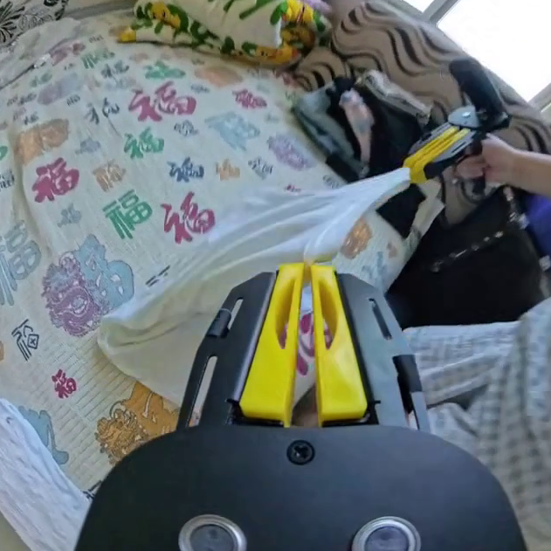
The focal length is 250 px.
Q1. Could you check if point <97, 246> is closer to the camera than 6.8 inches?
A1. no

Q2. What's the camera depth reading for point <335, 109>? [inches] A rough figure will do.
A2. about 25 inches

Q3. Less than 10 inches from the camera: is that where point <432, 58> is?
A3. no

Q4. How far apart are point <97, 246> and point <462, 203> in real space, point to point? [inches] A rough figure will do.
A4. about 42 inches

